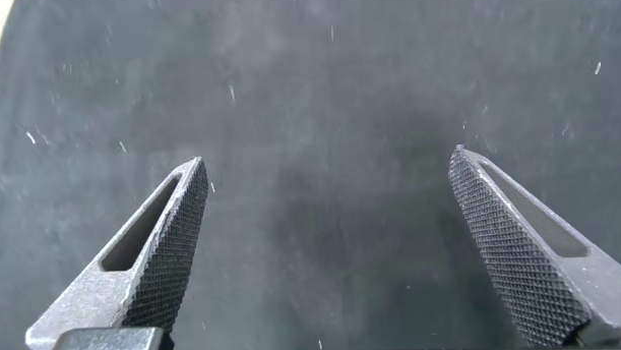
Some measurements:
Euclidean the point at (231, 343)–the point at (431, 106) (inches)	7.6
depth of the point at (231, 343) (inches)	7.1
the point at (311, 97) camera range (inches)	9.3
the point at (219, 240) range from camera (inches)	7.9
the point at (372, 108) range from camera (inches)	9.0
